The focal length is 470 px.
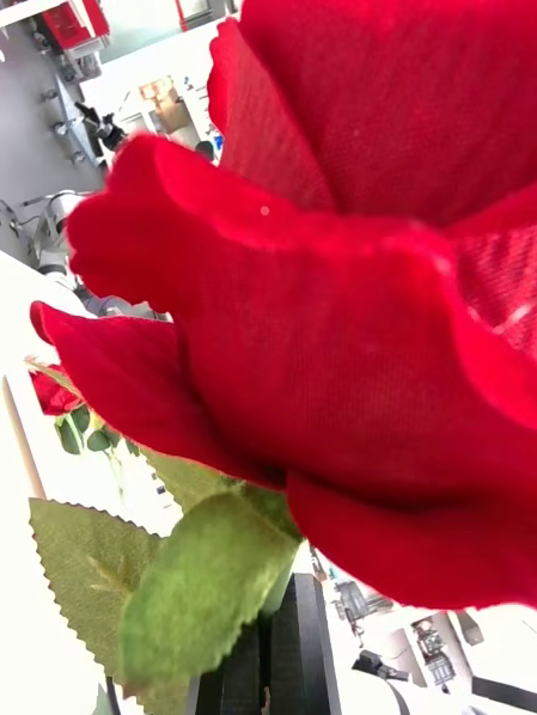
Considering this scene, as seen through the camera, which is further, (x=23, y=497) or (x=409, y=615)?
(x=409, y=615)

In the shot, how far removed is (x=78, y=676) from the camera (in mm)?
492

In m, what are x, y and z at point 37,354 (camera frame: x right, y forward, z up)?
(-0.303, 0.614, 0.004)

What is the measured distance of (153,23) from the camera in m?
5.929

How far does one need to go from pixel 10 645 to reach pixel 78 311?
0.650 m

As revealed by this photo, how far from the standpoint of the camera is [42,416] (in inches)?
21.67

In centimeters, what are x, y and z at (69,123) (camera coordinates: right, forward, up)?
(-192.5, 448.0, 227.2)

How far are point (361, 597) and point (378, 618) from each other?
285 mm

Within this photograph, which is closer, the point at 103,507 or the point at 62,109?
the point at 103,507

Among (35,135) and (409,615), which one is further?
(409,615)

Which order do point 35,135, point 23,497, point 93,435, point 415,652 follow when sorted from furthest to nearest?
point 415,652
point 35,135
point 93,435
point 23,497

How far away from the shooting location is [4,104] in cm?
330.0

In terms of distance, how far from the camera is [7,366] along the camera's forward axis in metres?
0.551

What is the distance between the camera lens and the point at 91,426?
0.683 m

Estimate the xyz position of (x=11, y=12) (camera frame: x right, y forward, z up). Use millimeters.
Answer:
(-1831, 3273, 2462)

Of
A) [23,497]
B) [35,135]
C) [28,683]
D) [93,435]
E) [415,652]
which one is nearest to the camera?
[28,683]

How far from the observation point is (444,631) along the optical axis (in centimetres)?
532.5

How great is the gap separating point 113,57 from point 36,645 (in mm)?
7202

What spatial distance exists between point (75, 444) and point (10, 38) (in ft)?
16.550

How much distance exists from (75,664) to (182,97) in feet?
21.422

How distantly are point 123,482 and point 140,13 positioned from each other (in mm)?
6852

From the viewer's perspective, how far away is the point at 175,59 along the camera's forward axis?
599.8 centimetres

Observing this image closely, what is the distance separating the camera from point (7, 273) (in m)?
0.696
